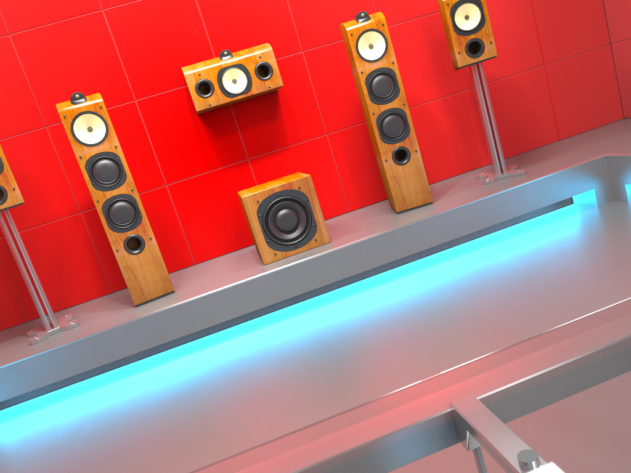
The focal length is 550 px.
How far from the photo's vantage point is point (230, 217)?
3.27m

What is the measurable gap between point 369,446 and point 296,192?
2.42m

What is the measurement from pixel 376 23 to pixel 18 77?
6.30ft

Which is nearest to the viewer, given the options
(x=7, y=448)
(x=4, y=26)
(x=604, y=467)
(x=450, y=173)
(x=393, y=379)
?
(x=604, y=467)

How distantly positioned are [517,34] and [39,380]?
10.9ft

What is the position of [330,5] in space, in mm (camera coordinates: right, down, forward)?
(88, -1355, 3201)

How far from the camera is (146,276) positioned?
8.82 ft

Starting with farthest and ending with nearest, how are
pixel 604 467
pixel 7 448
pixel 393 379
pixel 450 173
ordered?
pixel 450 173
pixel 7 448
pixel 393 379
pixel 604 467

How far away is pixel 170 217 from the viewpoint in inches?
126

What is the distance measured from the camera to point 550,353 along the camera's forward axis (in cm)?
35

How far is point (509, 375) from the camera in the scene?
1.10ft

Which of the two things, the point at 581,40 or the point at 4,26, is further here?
the point at 581,40

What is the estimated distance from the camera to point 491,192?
278 cm

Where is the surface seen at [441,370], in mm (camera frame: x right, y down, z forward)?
(401, 427, 1740)

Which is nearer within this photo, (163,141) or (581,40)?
(163,141)

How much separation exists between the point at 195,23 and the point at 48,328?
1809 millimetres

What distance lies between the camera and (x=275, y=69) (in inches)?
117

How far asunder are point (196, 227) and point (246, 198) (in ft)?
2.29

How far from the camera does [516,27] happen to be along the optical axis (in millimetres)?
3445

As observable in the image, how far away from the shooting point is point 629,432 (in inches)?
10.2

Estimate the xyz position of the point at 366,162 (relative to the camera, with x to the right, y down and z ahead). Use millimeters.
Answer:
(319, -457, 3389)

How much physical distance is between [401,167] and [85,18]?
189 centimetres

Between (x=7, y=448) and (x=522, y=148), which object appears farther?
(x=522, y=148)
